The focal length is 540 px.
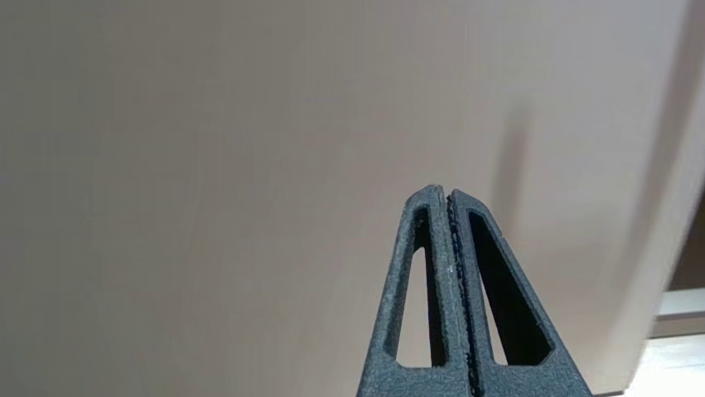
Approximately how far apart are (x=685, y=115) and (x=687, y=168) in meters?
0.073

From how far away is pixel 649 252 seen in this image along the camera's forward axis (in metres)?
0.650

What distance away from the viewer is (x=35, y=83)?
489 millimetres

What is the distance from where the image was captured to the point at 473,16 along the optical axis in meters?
0.468

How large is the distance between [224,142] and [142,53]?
0.340ft

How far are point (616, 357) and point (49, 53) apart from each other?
812 mm

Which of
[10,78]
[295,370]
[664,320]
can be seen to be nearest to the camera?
[10,78]

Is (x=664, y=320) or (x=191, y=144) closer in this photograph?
(x=191, y=144)

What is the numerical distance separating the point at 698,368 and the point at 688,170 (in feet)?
1.571

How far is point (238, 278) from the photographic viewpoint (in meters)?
0.638

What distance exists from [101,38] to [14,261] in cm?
29.2

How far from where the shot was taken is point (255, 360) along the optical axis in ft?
2.396

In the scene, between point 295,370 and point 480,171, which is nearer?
point 480,171

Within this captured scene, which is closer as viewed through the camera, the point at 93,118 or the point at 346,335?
the point at 93,118

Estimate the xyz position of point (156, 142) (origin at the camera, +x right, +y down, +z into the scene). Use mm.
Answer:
(-185, -51, 528)

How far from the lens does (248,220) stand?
58.8 cm

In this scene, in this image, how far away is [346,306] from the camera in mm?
677

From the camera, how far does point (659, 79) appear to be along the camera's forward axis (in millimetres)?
509

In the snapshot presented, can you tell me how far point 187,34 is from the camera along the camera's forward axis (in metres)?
0.469

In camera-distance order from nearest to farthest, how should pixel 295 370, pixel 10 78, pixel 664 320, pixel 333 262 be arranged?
pixel 10 78, pixel 333 262, pixel 295 370, pixel 664 320

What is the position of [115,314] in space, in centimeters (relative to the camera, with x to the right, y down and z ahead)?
(-28.5, 14.2, 66.4)

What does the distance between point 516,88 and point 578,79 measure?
0.061m

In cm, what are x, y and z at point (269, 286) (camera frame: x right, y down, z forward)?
(-9.9, 10.7, 65.0)
